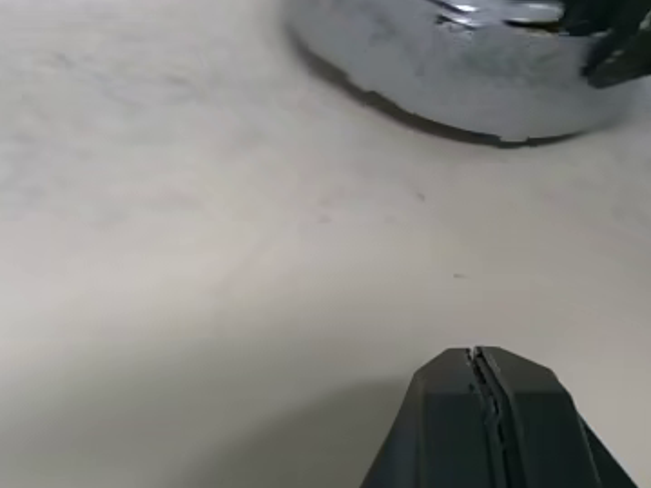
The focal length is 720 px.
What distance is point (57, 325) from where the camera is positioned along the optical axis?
11.0 cm

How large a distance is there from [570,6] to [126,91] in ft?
0.294

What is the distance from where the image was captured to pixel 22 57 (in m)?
0.154

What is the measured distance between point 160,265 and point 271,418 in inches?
1.32

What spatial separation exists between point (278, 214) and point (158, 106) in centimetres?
3.8

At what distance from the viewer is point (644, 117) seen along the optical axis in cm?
16.7

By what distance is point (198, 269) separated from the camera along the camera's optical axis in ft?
0.389

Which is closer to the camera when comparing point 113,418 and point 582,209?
point 113,418

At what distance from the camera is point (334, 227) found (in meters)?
0.128

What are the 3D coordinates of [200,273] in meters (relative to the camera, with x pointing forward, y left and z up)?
(0.118, 0.020, -0.005)

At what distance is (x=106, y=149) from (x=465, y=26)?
70mm

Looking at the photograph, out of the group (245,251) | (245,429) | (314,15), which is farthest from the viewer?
(314,15)

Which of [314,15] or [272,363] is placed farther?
[314,15]

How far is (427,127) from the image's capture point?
0.153 meters

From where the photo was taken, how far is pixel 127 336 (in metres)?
0.109

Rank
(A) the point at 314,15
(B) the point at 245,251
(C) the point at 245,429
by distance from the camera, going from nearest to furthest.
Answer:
(C) the point at 245,429 < (B) the point at 245,251 < (A) the point at 314,15

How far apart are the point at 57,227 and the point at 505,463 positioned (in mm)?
88

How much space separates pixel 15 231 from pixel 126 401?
3.8 cm

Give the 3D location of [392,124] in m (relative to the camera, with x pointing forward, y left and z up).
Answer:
(0.151, -0.014, 0.025)

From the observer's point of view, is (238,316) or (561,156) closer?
(238,316)

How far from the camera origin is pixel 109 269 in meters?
0.118

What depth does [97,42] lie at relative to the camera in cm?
16.2

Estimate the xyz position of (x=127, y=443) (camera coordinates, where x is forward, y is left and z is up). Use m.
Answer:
(0.097, 0.027, -0.027)
